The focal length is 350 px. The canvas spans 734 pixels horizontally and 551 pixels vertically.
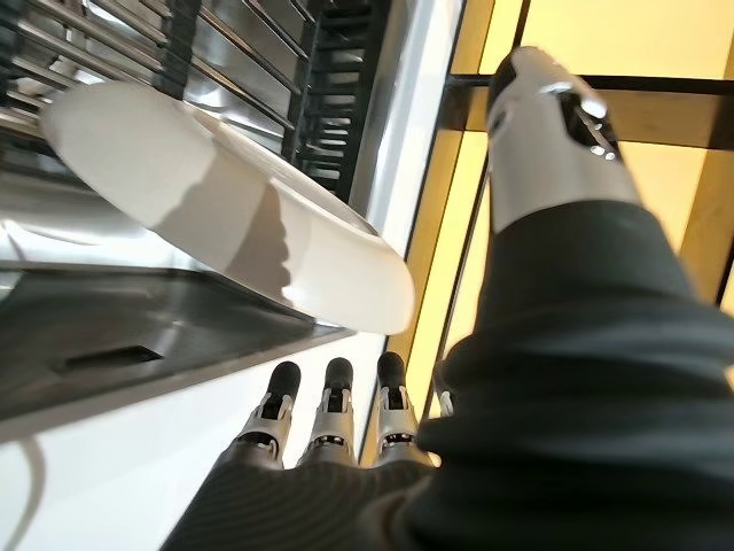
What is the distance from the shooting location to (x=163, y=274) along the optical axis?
39.7 centimetres

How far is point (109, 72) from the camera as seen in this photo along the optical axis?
0.190 meters

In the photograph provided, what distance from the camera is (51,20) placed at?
175mm

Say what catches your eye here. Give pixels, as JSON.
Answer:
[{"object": "plate", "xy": [231, 218]}]

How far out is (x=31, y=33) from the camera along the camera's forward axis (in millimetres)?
162

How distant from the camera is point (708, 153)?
14.29 inches

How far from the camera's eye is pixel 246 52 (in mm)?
267

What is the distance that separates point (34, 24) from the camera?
167mm
